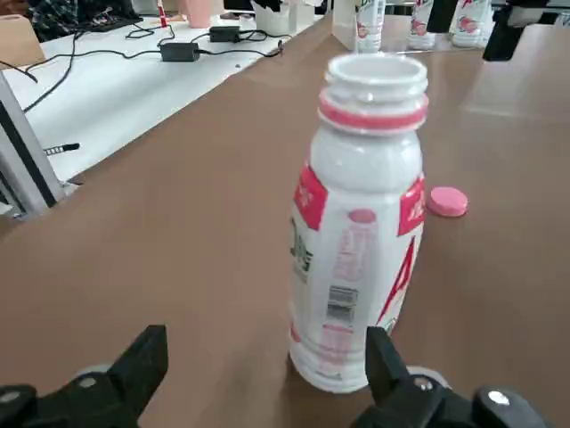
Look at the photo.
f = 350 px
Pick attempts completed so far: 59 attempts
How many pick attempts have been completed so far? 59 attempts
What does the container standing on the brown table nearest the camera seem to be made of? It seems to be made of white plastic.
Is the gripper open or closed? The gripper is open, with its two black fingers spread apart.
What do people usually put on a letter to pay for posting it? A postage stamp
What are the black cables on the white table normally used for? Carrying power or data
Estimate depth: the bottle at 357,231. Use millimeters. approximately 144 mm
